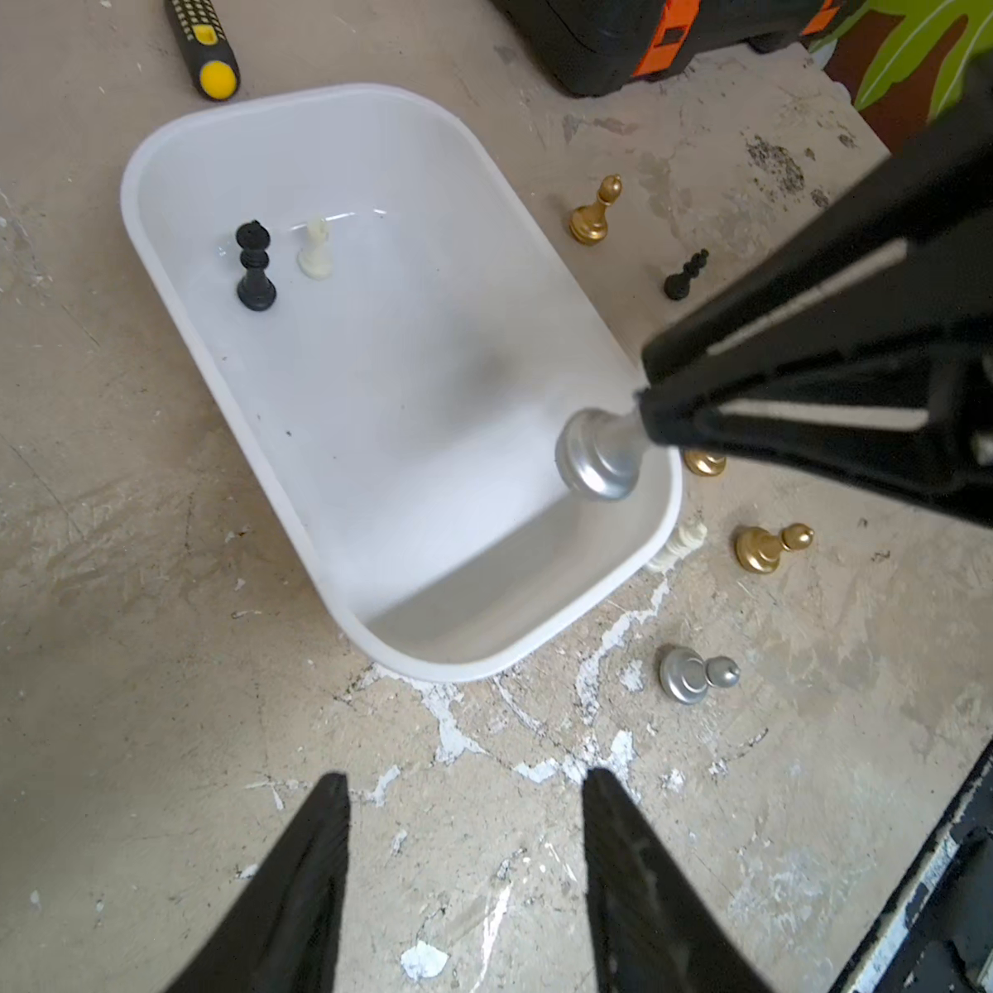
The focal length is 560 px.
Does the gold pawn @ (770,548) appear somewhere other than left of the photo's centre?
Yes
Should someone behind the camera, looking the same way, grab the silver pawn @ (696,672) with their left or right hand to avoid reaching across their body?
Right
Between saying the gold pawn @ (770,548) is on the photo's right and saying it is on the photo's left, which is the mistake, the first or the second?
The second
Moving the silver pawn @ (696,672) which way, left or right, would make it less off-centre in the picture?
Left
